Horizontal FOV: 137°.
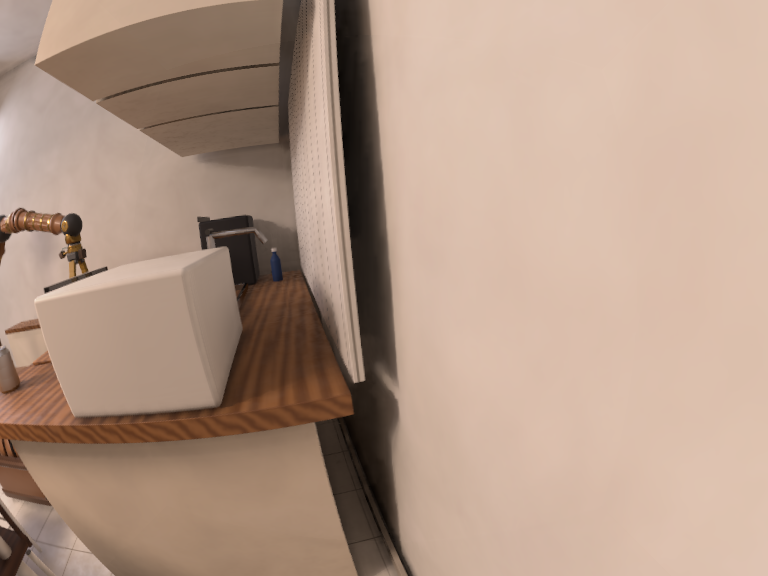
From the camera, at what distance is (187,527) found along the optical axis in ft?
1.885

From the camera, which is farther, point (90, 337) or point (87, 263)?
point (87, 263)

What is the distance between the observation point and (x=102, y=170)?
4.775 feet

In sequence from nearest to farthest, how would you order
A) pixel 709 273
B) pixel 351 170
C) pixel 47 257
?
pixel 709 273, pixel 351 170, pixel 47 257

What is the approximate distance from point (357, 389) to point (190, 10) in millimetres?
1233

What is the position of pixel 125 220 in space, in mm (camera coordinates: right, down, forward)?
(-1680, -439, 1591)

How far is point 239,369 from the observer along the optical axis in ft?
2.253

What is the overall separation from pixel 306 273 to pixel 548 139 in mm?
1405

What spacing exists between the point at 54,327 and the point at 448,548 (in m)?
0.868

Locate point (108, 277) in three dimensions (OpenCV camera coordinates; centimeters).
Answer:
(-56.0, -2.1, 48.7)

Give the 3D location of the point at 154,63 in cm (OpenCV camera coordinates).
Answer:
(-59.1, -57.8, 53.5)

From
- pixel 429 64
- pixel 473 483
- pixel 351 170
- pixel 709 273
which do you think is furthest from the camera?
pixel 351 170

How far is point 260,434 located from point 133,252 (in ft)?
5.971

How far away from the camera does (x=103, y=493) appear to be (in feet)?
1.587

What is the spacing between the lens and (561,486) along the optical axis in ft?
0.678

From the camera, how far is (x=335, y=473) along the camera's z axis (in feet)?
4.669

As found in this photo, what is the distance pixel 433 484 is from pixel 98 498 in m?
0.873

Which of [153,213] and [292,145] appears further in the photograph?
[153,213]

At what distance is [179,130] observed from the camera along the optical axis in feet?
3.612

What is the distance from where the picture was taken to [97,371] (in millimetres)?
429

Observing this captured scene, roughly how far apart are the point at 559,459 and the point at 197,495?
77.7 centimetres

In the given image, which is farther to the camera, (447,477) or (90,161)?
(90,161)

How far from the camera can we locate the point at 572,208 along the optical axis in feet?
0.597
